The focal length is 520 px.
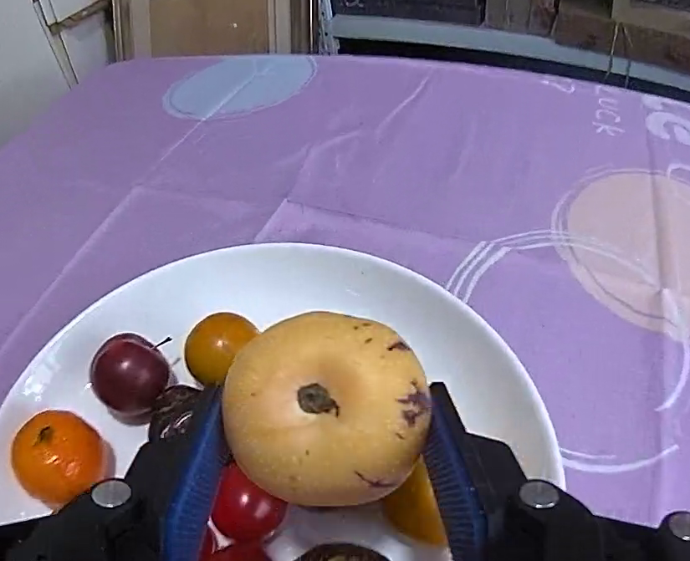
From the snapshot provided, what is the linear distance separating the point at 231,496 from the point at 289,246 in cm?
13.1

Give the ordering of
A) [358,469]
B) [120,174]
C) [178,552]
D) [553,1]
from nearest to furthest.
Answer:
[178,552]
[358,469]
[120,174]
[553,1]

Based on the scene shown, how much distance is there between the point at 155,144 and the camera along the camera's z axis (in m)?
0.437

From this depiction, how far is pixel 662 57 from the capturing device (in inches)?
34.67

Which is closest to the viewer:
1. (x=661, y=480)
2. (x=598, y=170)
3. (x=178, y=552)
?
(x=178, y=552)

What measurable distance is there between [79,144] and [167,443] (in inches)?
18.58

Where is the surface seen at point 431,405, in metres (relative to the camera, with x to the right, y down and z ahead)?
(0.019, 0.027, 0.108)

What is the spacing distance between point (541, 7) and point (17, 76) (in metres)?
1.359

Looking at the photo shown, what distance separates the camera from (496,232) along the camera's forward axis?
312 millimetres

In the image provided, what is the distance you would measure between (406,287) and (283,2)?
108.3 cm

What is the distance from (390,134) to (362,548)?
0.317 m

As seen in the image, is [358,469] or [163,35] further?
[163,35]

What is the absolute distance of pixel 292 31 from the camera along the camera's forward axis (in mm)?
1121

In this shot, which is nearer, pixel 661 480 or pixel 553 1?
pixel 661 480

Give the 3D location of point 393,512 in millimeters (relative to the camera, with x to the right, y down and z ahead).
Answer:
(18, 86, 176)

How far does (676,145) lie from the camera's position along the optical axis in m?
0.359

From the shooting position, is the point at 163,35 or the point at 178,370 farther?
the point at 163,35

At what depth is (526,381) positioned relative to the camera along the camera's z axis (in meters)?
0.198

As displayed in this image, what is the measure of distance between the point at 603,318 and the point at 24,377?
312 mm

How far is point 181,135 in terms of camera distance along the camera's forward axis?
44.1cm

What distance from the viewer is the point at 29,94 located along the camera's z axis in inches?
46.27

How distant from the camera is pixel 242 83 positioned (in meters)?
0.502

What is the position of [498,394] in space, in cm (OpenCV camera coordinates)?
(6.4, 4.8, 20.5)
